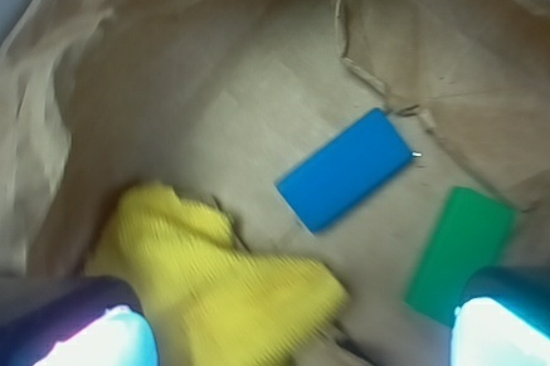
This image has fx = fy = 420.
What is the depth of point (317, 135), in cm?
21.1
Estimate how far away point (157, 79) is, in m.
0.200
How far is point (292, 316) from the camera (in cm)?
17.7
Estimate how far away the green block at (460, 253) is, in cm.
18.9
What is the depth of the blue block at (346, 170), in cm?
19.4
